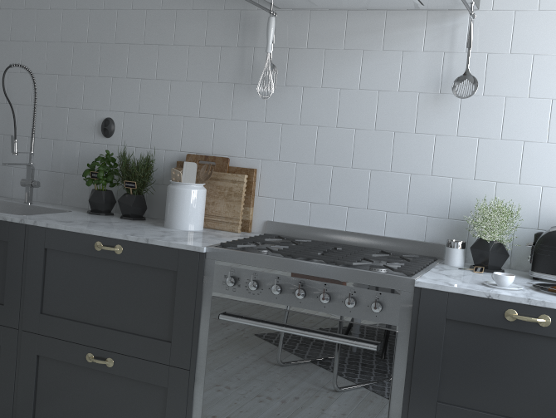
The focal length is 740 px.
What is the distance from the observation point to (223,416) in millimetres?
2760

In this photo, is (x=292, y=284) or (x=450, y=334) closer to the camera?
(x=450, y=334)

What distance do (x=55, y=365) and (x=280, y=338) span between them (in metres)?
1.03

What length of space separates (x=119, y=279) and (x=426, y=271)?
1182 mm

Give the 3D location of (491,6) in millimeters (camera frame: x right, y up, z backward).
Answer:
(836, 795, -2935)

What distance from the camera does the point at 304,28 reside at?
10.5 feet

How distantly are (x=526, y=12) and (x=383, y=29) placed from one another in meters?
0.55

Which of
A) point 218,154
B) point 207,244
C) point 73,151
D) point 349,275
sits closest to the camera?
point 349,275

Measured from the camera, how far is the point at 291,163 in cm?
327

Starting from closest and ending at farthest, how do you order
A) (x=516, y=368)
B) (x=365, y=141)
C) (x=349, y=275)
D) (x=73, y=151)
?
(x=516, y=368)
(x=349, y=275)
(x=365, y=141)
(x=73, y=151)

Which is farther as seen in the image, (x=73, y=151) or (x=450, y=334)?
(x=73, y=151)

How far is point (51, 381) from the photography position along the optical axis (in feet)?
10.0

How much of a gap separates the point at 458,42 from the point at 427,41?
0.40ft

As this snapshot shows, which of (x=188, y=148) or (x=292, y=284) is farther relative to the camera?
(x=188, y=148)

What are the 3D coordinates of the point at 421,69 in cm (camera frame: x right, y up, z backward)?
(58, 57, -304)

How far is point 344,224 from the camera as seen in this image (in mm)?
3192

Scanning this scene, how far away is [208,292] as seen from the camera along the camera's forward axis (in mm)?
2763

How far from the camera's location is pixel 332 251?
3.17 m

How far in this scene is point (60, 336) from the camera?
301 cm

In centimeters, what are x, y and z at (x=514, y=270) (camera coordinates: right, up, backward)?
(91, -24, -294)

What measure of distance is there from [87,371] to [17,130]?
1495 mm

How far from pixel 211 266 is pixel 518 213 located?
3.97ft

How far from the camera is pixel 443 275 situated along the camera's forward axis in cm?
264
